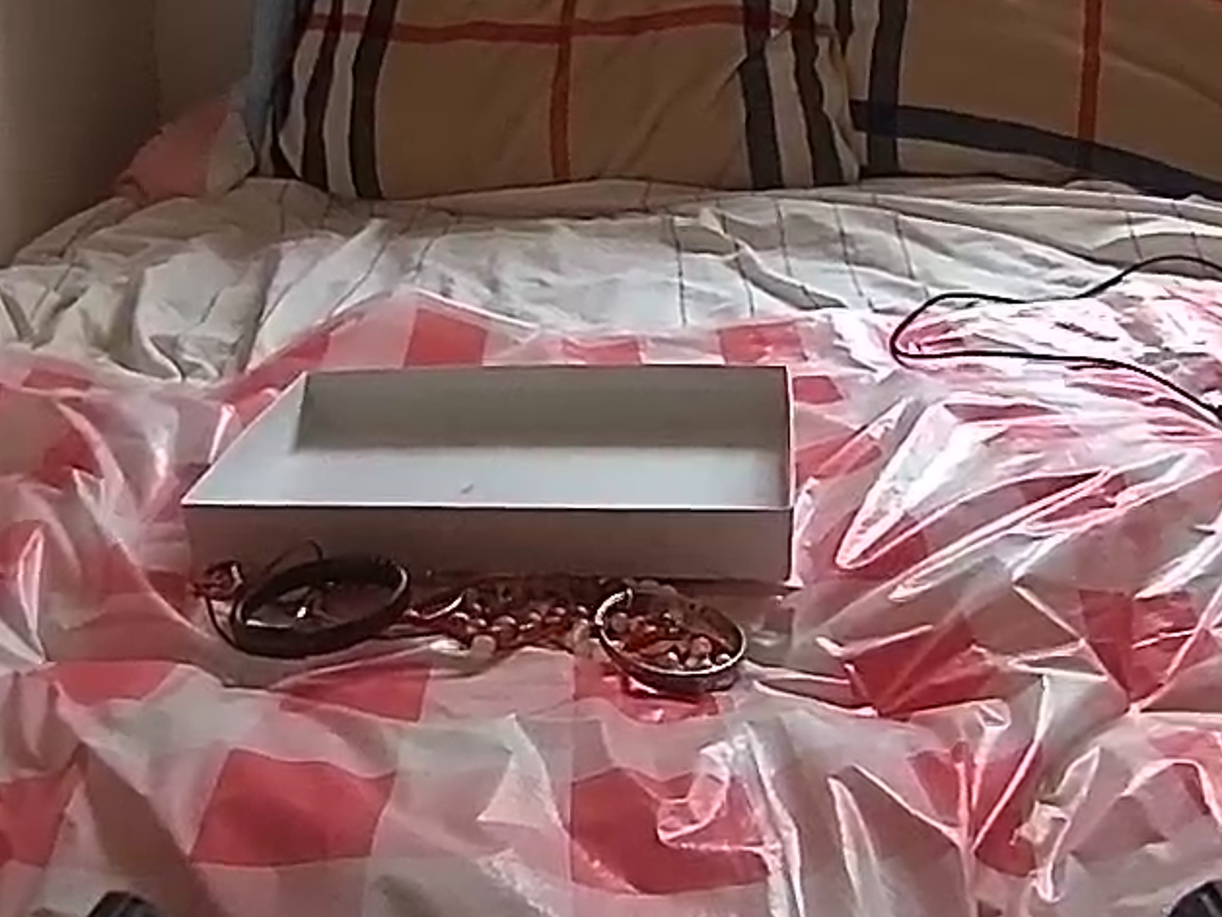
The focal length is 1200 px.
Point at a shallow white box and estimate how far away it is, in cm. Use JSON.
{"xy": [427, 466], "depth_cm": 65.3}
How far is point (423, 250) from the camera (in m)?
1.092
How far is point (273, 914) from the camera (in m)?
0.307
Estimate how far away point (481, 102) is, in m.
1.182
